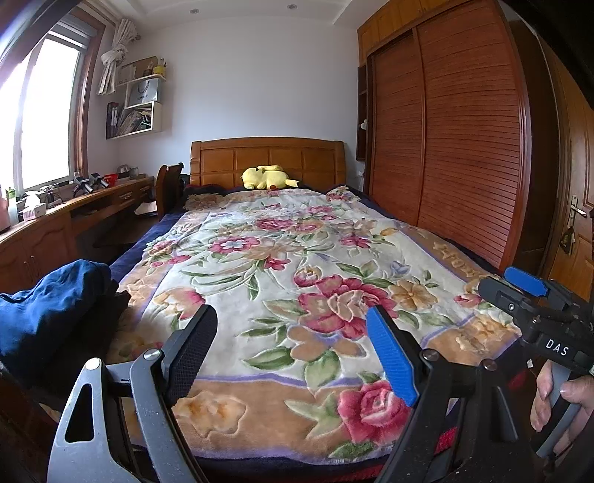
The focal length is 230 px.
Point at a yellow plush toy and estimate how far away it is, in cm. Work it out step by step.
Position in the image: (263, 177)
Edge pixels: (241, 177), (287, 177)
Apparent size = 287 - 241 = 46 px
True size: about 36.0 cm
Distance = focal length * true size / apparent size = 230 * 36.0 / 46 = 180.0 cm
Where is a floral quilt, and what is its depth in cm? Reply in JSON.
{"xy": [291, 269], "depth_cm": 71.5}
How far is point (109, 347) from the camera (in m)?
0.327
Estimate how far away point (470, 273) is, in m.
0.591
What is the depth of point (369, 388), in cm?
30.4
